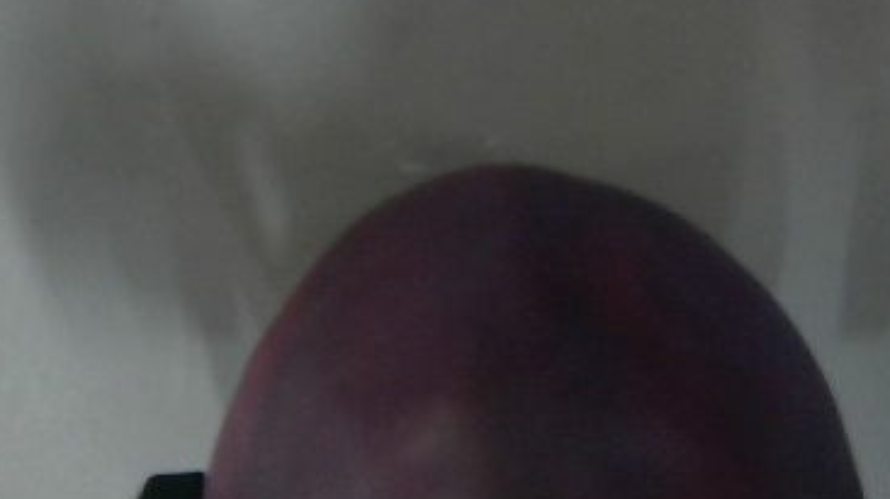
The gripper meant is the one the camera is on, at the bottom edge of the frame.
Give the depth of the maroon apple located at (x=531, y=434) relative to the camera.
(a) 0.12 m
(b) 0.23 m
(a) 0.12 m

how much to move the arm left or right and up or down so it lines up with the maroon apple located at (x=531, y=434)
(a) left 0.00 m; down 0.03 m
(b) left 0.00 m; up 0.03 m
(b) left 0.00 m; up 0.03 m

